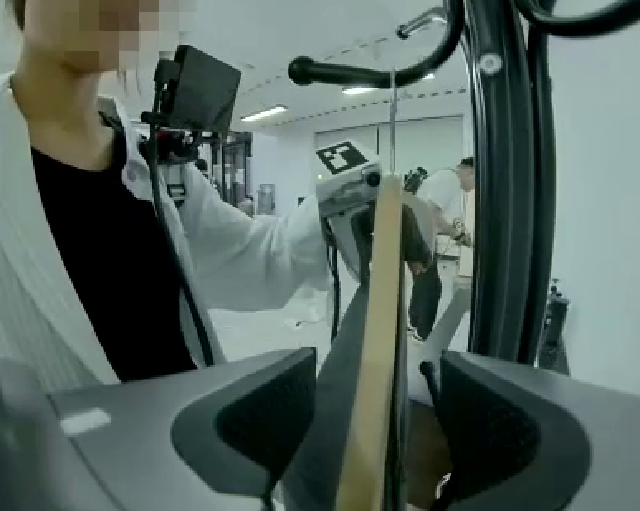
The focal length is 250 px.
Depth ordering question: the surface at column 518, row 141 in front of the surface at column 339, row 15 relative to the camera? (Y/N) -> Y
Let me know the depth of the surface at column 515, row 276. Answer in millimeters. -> approximately 105 mm
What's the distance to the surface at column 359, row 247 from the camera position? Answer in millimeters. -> approximately 285 mm
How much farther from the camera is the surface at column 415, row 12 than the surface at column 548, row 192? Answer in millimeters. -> approximately 1384 mm
